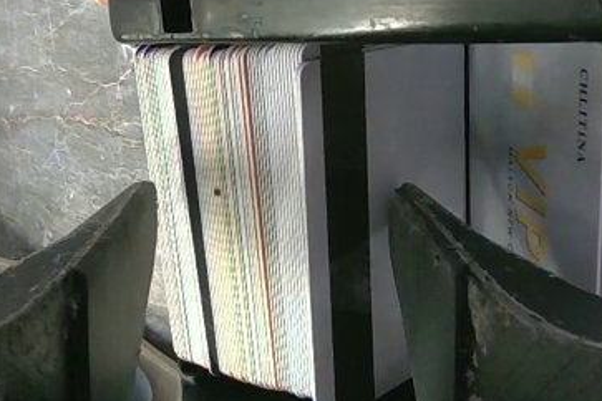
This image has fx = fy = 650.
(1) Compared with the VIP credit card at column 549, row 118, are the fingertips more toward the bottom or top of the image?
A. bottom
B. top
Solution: A
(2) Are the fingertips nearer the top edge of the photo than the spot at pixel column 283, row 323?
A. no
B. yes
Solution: B
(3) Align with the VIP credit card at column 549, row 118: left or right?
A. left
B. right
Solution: B
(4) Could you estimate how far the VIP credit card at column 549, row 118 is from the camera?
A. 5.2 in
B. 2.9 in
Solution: A
